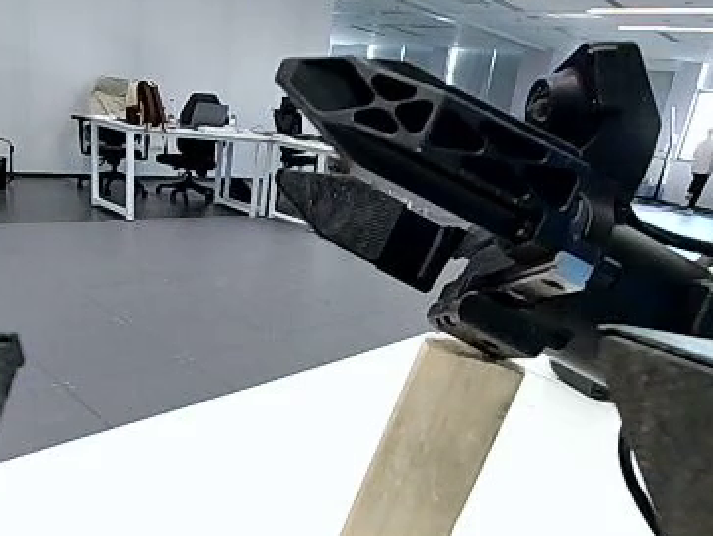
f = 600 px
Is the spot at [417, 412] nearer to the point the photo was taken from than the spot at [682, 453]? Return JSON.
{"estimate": false}
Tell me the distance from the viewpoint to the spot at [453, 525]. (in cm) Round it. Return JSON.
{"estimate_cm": 20}
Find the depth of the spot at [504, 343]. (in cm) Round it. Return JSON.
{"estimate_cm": 18}
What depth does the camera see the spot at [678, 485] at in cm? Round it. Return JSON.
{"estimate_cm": 7}
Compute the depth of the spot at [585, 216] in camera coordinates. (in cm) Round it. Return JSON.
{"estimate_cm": 16}
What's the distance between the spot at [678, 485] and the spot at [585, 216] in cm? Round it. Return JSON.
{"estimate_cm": 10}
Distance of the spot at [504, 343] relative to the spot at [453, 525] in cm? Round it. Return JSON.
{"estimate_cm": 7}
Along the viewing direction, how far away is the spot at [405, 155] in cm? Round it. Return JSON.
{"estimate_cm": 15}
